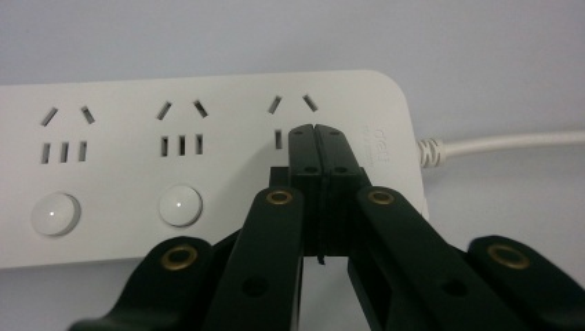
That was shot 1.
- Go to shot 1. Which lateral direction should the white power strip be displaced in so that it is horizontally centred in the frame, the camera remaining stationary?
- Right
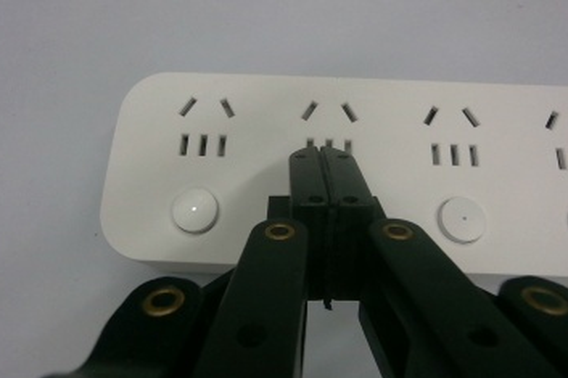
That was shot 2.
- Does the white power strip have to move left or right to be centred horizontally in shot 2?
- Left
